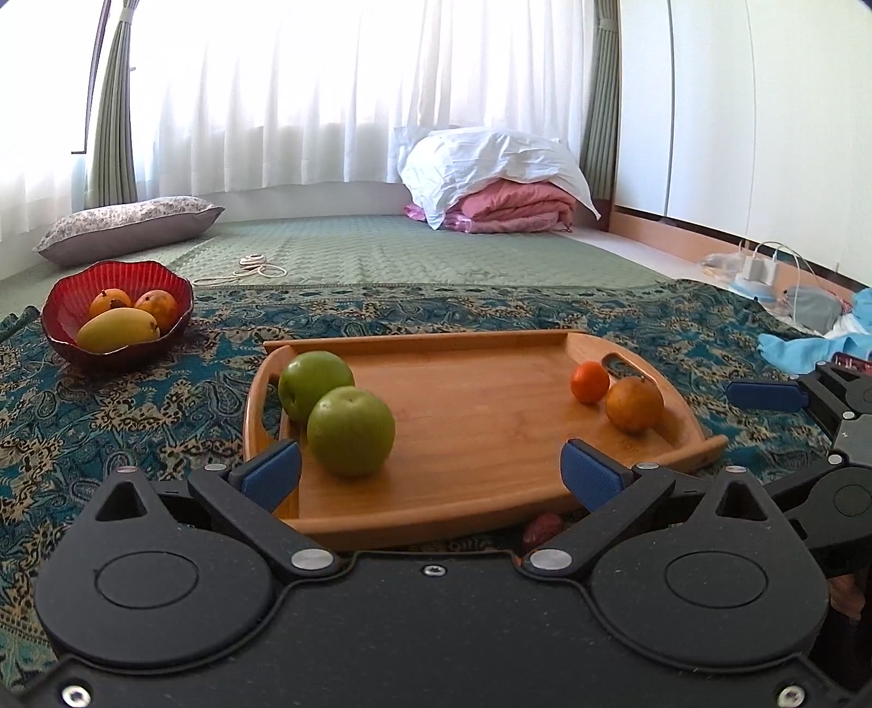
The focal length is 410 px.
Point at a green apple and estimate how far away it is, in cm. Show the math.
Location: (349, 431)
Endpoints: (309, 417), (392, 447)
Span in the image = sqrt((392 - 309)^2 + (447 - 417)^2) = 88 px
True span ≈ 5.6 cm
Distance = focal length * true span / span in the image = 410 * 5.6 / 88 = 26.1 cm
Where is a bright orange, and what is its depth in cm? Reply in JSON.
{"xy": [588, 384], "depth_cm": 35.0}
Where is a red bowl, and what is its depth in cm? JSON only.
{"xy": [152, 276], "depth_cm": 48.1}
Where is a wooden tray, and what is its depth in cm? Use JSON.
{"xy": [485, 409], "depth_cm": 34.7}
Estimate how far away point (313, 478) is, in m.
0.254
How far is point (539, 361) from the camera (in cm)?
44.1
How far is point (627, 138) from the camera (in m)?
1.519
